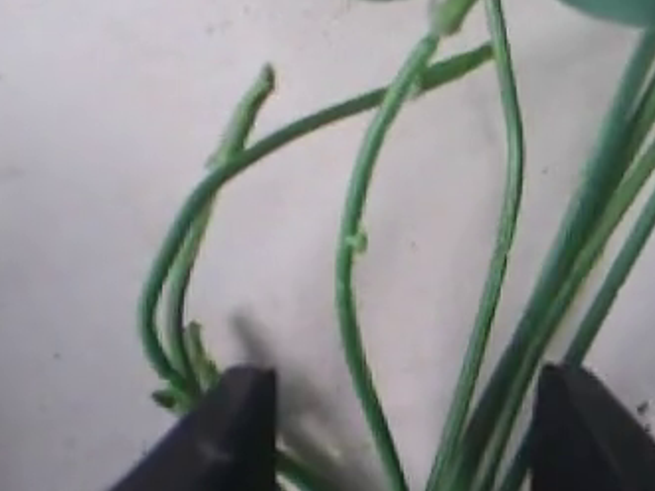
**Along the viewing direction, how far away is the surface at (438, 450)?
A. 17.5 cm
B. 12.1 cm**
A. 17.5 cm

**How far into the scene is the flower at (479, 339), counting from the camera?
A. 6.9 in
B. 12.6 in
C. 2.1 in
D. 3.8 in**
A. 6.9 in

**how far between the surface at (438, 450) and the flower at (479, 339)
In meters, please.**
0.021 m

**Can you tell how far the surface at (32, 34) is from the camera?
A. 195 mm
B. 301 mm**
A. 195 mm

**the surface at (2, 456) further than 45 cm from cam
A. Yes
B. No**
B. No

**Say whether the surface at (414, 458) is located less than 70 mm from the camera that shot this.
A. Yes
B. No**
B. No

